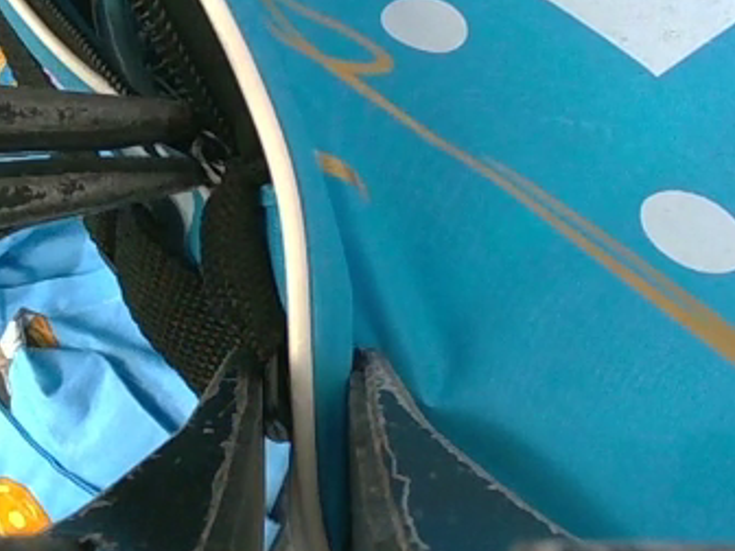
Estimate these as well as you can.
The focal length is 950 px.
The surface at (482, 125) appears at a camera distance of 188 millimeters.
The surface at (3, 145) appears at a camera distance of 115 millimeters.
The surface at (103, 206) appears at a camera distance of 128 millimeters.
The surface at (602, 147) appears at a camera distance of 190 millimeters.
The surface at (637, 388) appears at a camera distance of 161 millimeters.
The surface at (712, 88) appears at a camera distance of 204 millimeters.
